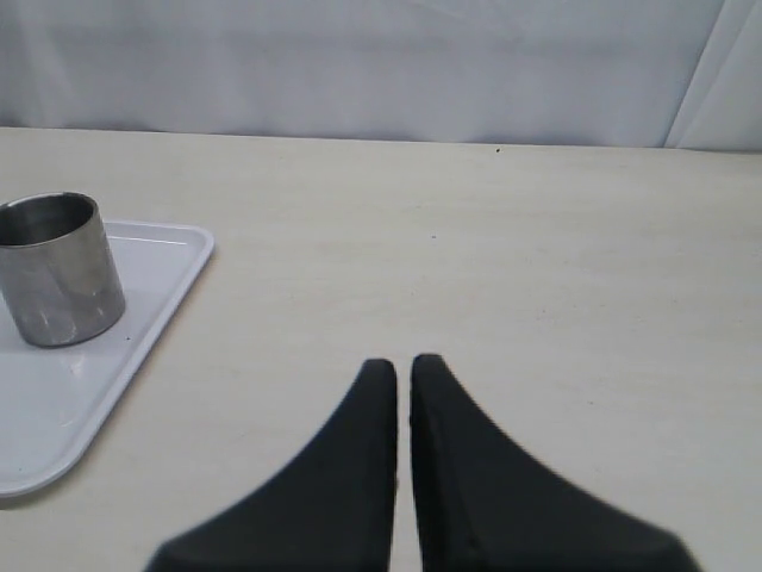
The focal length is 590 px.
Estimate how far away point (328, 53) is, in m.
0.62
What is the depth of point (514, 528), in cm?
6.1
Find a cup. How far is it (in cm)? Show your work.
Pixel: (55, 271)
Endpoints: (34, 196), (76, 343)
Apparent span = √((76 - 34)² + (343 - 196)²) = 153 px
Actual span ≈ 10.4 cm
Distance = focal length × actual span / apparent span = 590 × 10.4 / 153 = 40.1 cm
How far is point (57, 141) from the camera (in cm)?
66.9
